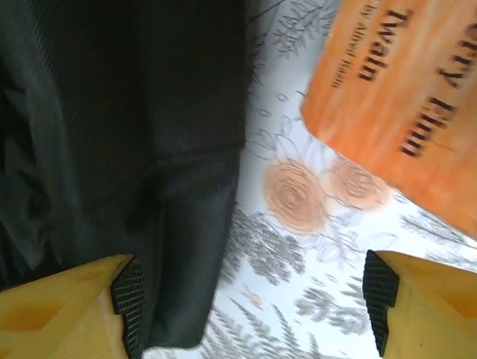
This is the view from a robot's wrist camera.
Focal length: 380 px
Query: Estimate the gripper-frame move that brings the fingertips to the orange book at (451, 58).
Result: Right: 5.8cm, up: 4.3cm, forward: 3.9cm
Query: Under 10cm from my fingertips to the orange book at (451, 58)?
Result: Yes
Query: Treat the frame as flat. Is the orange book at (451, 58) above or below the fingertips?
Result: Above
